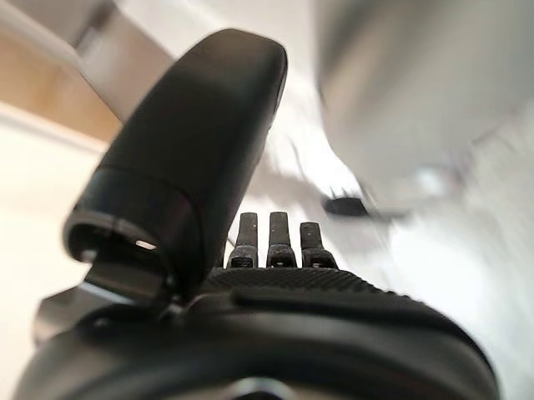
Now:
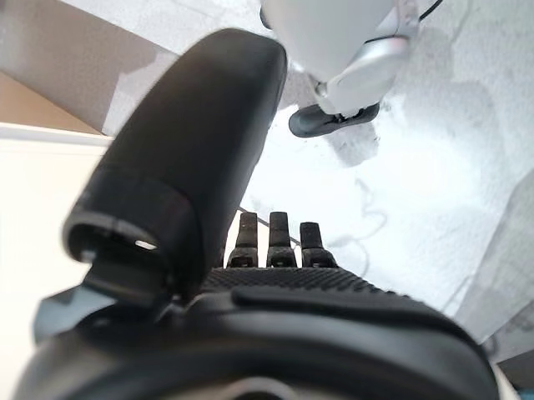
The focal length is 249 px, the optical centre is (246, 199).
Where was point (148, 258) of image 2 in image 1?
on the gripper
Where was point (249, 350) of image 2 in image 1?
on the gripper
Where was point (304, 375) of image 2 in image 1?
on the gripper
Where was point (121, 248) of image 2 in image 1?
on the gripper
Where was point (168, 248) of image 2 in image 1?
on the gripper
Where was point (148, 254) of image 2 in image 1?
on the gripper
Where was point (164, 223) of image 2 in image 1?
on the gripper
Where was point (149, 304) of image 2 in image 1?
on the gripper
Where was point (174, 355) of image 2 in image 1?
on the gripper
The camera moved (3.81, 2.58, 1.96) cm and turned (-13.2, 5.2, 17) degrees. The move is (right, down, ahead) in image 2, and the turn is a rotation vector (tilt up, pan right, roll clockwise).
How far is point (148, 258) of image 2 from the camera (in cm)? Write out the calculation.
In image 1: it moves with the camera, so can't triangulate
Estimated depth: about 5.3 cm
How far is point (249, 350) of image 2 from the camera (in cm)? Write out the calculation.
In image 1: it moves with the camera, so can't triangulate
Estimated depth: about 4.6 cm
